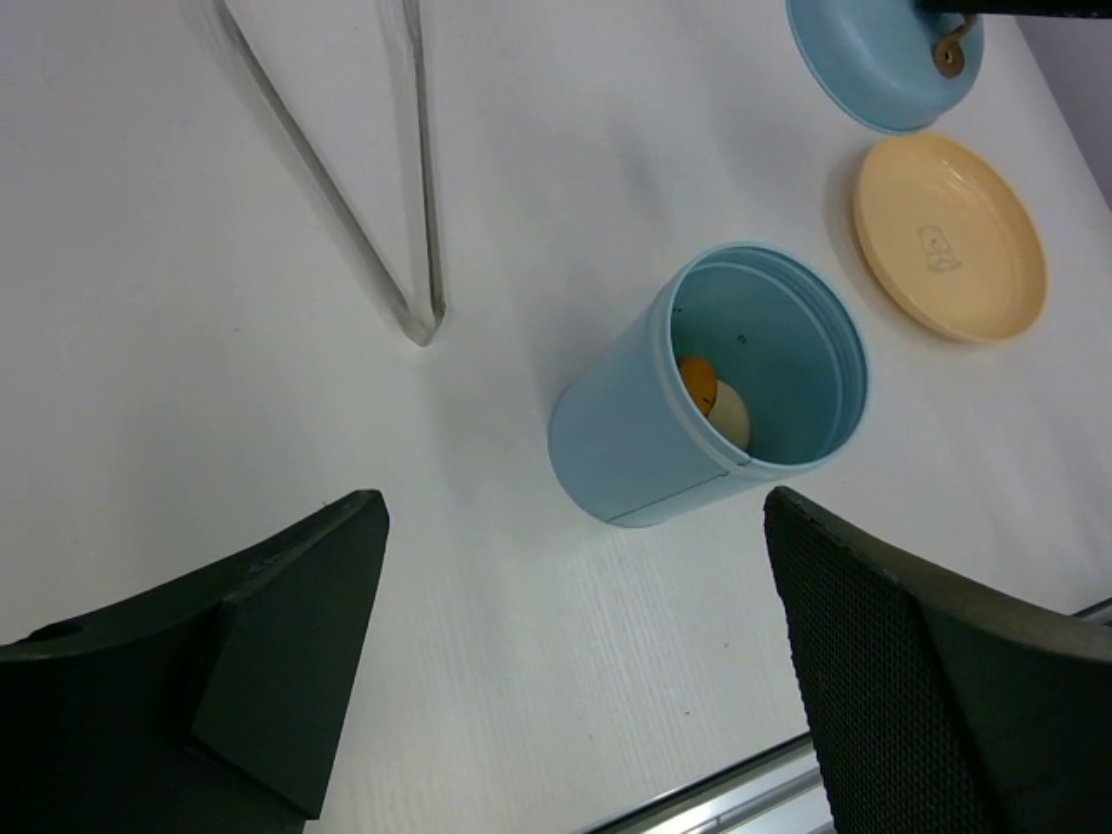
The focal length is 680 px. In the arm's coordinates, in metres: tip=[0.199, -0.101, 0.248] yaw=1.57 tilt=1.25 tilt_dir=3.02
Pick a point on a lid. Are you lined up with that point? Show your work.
Lid: pixel (866, 51)
Spot straight below the gripper: (426, 600)
Gap right in the image ~ 0.144 m
Gap up in the image ~ 0.214 m
Image right, in the arm's axes = (cos(yaw), sin(yaw)) = (cos(1.57), sin(1.57)) = (0.001, 1.000)
Image up, in the arm's axes = (-sin(yaw), cos(yaw)) = (-1.000, 0.001)
Move = gap right * image right + gap up * image up = 0.144 * (0.001, 1.000) + 0.214 * (-1.000, 0.001) = (-0.214, 0.144) m
New position = tip + move = (0.199, -0.101) + (-0.214, 0.144) = (-0.015, 0.043) m
Length of the move = sqrt((-0.214)**2 + 0.144**2) = 0.258 m
Lined up (within 0.02 m)? 0.258 >= 0.02, so no
